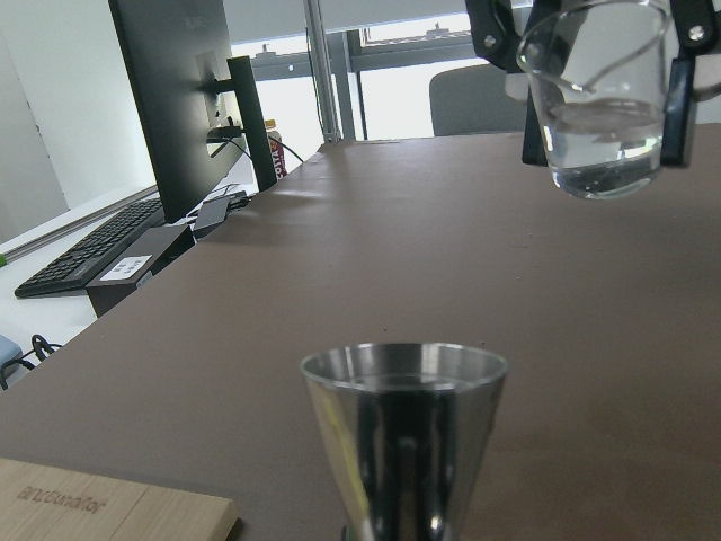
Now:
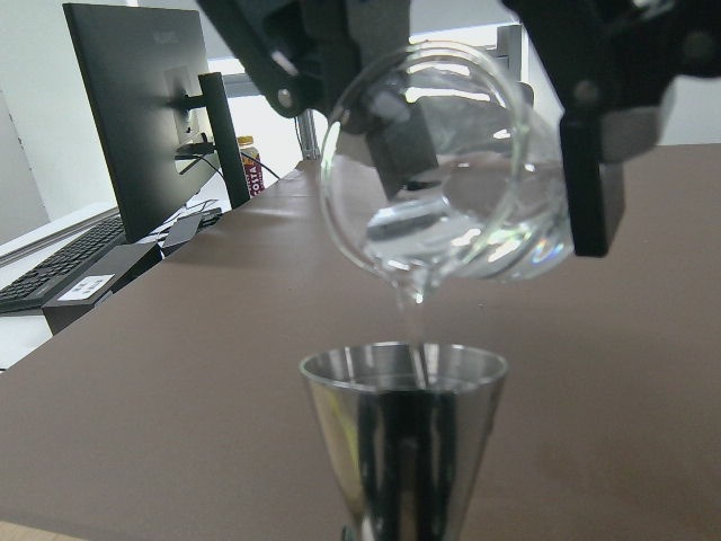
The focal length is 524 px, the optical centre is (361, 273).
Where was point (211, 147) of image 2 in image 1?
[238, 130]
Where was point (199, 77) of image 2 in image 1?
[228, 61]
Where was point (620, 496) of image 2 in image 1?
[670, 446]
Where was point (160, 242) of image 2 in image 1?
[191, 225]
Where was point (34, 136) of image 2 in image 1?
[52, 124]
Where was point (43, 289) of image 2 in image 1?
[80, 270]
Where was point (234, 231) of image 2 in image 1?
[266, 212]
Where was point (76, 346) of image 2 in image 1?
[128, 321]
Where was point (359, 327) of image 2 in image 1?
[402, 299]
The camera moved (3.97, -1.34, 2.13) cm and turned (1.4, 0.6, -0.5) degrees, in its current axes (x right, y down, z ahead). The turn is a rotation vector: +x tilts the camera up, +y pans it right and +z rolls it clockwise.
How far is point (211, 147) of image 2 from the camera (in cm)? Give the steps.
Same point in image 1: (238, 130)
Lens distortion: small
Without the rotation = (238, 130) rotated by (-1.4, -0.6, 0.5) degrees = (234, 142)
Parallax in x = 234 - 211 = 23 px
Pixels from centre = 234 - 361 = -127 px
Depth = (focal length * move right - pixels from centre * move ahead) / parallax = (524 * 3.97 - (-127) * 2.13) / 23 = (2080.28 - (-270.51)) / 23 = 2350.79 / 23 = 102.2 cm
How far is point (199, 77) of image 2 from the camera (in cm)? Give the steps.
Same point in image 1: (228, 61)
Lens distortion: small
Without the rotation = (228, 61) rotated by (-1.4, -0.6, 0.5) degrees = (225, 74)
Parallax in x = 225 - 199 = 26 px
Pixels from centre = 225 - 361 = -136 px
Depth = (focal length * move right - pixels from centre * move ahead) / parallax = (524 * 3.97 - (-136) * 2.13) / 26 = (2080.28 - (-289.68)) / 26 = 2369.96 / 26 = 91.2 cm
